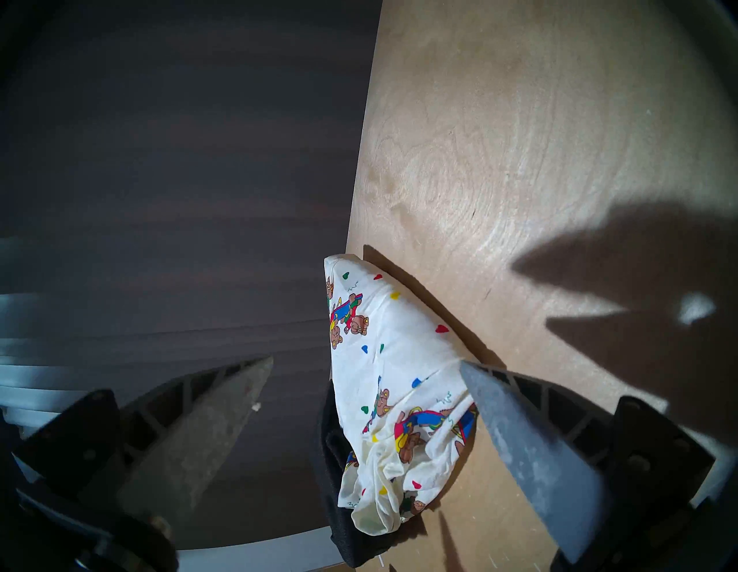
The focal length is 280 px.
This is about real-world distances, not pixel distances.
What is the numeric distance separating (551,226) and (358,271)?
0.617 ft

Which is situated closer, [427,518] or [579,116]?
[579,116]

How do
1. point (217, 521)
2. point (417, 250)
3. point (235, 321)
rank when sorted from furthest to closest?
point (217, 521), point (235, 321), point (417, 250)

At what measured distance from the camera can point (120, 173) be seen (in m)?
0.667

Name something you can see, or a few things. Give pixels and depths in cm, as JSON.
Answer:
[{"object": "cream pants", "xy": [384, 359], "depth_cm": 21.9}]

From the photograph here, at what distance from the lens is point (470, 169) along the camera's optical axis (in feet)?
0.567

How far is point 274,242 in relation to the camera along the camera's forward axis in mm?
947

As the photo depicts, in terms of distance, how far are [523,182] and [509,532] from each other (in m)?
0.218

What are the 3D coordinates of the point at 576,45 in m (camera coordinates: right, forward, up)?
(0.094, 0.093, 0.106)

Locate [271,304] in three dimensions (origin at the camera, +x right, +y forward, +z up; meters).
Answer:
(-0.367, 1.096, -0.081)

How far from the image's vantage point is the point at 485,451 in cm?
17.7

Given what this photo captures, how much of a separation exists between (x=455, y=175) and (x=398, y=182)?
0.084 metres

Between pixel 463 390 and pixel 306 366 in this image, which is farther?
pixel 306 366

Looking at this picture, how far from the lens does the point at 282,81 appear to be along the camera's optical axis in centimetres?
66.3

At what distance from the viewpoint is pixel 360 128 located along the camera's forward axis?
0.803m

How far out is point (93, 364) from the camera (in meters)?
0.984

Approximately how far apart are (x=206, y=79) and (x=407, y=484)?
2.903 feet

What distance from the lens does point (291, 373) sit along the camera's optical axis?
1373 millimetres
